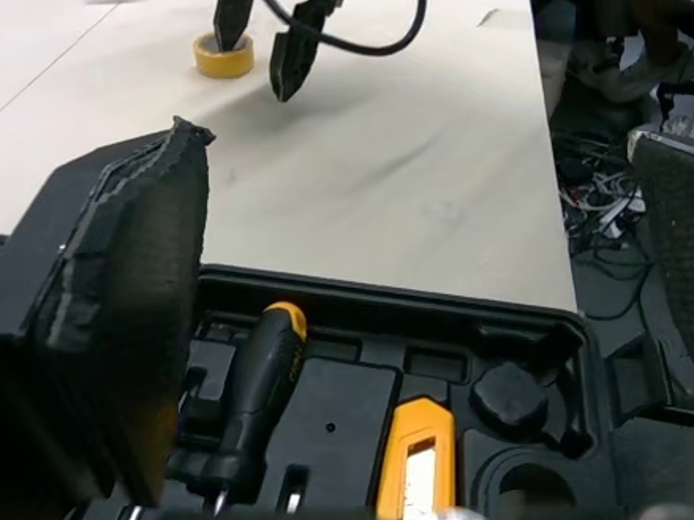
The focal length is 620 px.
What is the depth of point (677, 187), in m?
0.088
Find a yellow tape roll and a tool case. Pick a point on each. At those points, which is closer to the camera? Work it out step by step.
Yellow tape roll: pixel (214, 64), depth ≈ 46.4 cm
Tool case: pixel (24, 422), depth ≈ 5.9 cm
Depths: 5.9 < 46.4
Closer to the camera: tool case
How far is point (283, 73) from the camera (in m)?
0.422
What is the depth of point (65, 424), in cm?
6.1
